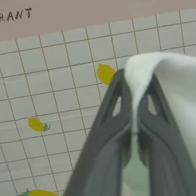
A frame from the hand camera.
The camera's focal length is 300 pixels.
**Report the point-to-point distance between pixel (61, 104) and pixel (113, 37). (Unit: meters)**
0.192 metres

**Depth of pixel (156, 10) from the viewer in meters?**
0.584 metres

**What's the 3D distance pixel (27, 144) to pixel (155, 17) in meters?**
0.409 metres

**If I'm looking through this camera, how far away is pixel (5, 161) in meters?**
0.735 metres

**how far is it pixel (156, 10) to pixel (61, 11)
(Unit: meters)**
0.195 metres

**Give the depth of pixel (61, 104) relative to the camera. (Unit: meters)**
0.674 metres

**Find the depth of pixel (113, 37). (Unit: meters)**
0.610 metres

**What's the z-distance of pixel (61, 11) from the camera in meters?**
0.595 metres

